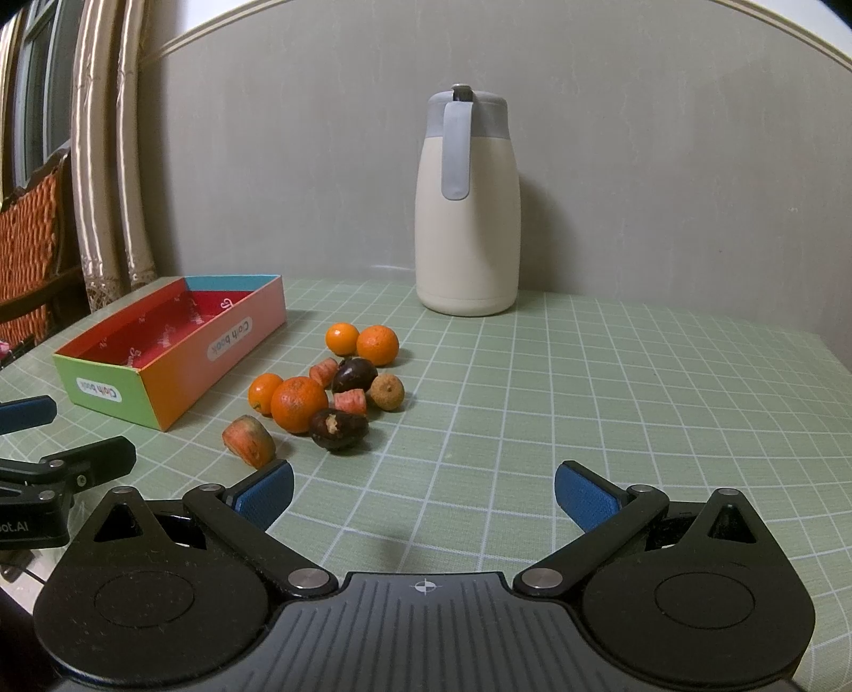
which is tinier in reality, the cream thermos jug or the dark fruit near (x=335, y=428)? the dark fruit
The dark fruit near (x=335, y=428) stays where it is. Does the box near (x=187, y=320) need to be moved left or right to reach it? right
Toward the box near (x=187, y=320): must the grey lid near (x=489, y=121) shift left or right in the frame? left
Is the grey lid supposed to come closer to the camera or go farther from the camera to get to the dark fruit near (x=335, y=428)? closer
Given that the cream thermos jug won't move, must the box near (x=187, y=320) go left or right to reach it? right
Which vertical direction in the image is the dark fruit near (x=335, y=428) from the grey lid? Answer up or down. down
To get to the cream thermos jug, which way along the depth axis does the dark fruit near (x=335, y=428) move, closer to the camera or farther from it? farther
